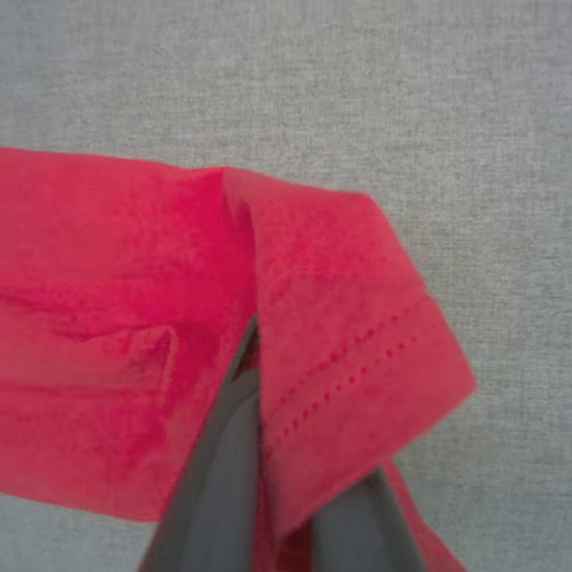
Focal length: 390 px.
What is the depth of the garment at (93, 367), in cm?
16.2
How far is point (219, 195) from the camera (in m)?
0.140
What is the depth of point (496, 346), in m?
0.131
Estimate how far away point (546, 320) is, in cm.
12.8
